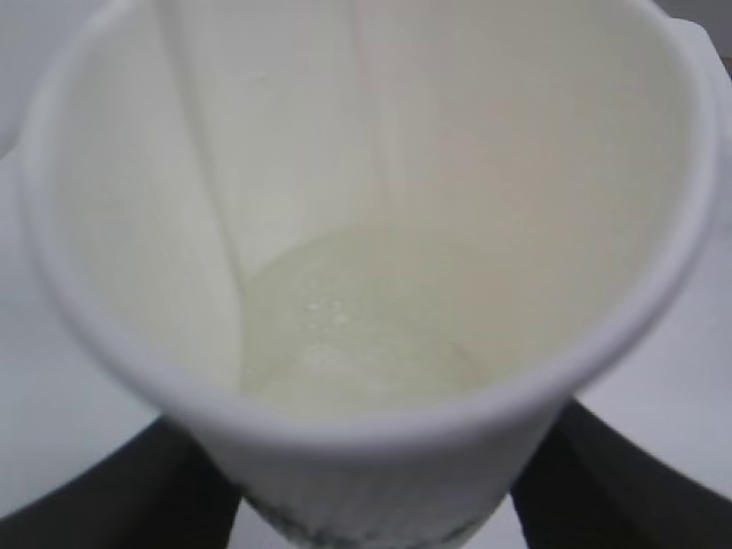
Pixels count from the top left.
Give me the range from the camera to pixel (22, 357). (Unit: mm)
Roughly 320 millimeters.
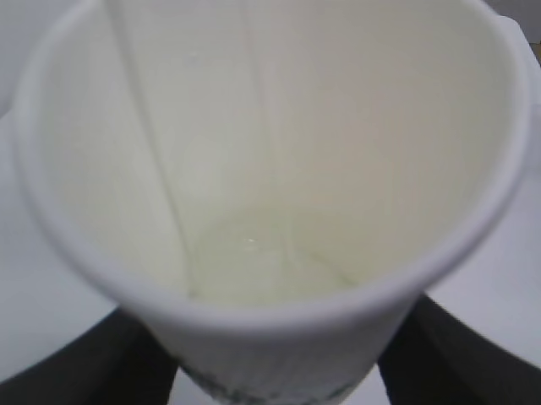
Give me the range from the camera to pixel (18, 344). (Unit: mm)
Roughly 273 millimeters.
